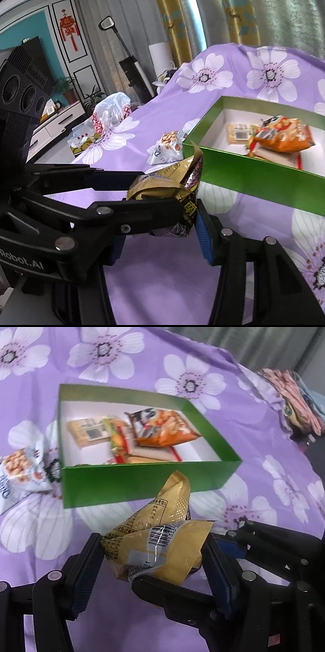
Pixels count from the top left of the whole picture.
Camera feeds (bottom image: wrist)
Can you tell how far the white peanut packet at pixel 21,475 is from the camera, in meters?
approx. 0.171 meters
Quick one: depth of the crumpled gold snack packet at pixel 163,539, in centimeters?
approx. 10.1 centimeters
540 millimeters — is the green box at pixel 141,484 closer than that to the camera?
yes
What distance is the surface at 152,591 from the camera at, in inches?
approx. 3.7 inches
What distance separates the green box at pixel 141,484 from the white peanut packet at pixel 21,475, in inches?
approx. 5.7 inches
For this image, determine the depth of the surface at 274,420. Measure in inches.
approx. 27.5 inches
